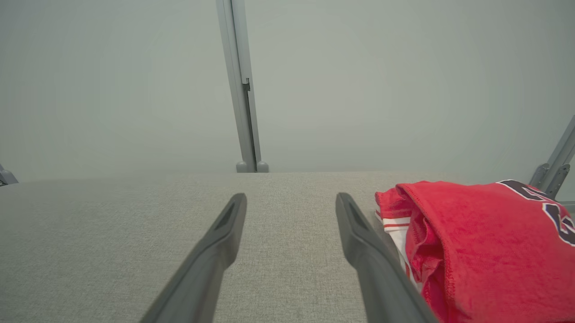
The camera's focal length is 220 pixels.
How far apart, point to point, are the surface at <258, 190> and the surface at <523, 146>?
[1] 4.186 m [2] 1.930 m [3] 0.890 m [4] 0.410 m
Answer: 3
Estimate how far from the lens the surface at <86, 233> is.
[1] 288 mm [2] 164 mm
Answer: 1
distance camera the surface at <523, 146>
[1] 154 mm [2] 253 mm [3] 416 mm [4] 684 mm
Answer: 4
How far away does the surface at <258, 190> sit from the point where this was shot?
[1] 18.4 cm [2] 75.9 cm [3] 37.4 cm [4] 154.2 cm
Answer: 3
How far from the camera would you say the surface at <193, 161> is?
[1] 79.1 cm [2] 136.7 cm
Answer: 1
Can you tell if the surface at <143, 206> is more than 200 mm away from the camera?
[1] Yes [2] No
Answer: 1
